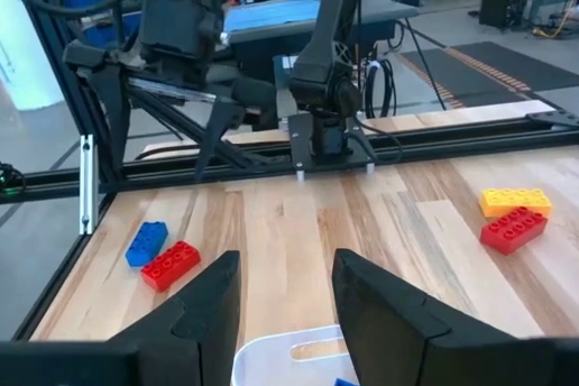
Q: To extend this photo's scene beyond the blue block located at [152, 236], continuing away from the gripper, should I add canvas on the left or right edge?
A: left
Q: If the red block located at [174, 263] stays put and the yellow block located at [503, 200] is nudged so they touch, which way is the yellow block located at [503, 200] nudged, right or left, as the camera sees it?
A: left
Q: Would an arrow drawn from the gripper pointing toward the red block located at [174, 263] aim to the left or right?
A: left
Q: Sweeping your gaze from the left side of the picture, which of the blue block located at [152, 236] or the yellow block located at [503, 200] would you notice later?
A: the yellow block
